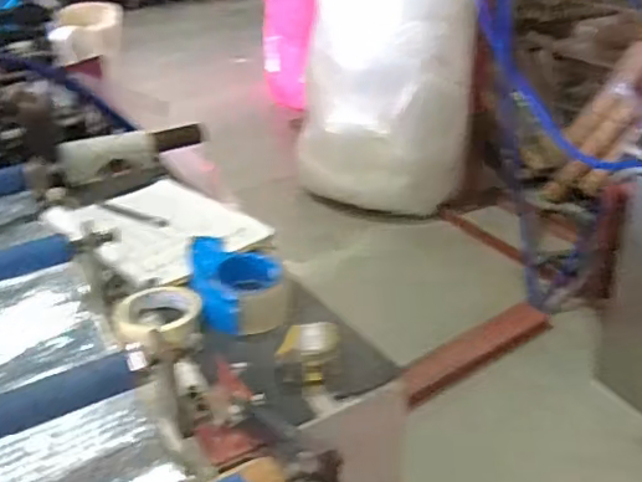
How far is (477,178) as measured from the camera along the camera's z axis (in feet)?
8.783

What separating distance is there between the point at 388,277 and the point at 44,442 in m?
1.673

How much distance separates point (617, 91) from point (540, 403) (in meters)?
1.322

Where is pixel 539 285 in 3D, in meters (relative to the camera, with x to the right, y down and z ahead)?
(0.693, 0.140, 2.214)

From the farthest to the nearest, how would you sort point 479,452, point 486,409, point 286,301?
point 486,409
point 479,452
point 286,301

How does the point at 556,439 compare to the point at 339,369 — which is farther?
the point at 556,439

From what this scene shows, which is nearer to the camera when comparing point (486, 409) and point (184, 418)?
point (184, 418)

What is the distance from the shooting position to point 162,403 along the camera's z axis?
0.676 m

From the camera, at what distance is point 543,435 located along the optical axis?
5.217ft

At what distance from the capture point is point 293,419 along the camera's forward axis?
28.21 inches

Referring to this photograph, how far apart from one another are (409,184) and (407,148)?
14.6cm

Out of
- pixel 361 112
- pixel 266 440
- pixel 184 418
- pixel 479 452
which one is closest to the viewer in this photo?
pixel 266 440

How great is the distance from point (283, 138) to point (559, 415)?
1.573m

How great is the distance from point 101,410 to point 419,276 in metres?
1.662

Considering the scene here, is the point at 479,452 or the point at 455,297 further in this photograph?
the point at 455,297

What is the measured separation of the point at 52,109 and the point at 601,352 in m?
1.446

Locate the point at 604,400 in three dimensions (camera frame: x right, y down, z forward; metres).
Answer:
(0.698, 0.394, 1.726)

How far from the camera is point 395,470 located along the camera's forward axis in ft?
2.643

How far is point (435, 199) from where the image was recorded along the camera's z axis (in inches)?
103.60

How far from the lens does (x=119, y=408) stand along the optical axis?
682mm

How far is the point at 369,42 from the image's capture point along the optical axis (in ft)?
7.635

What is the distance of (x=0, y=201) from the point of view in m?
1.112

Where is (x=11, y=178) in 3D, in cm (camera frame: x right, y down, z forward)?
(-51.5, -10.4, 113.2)
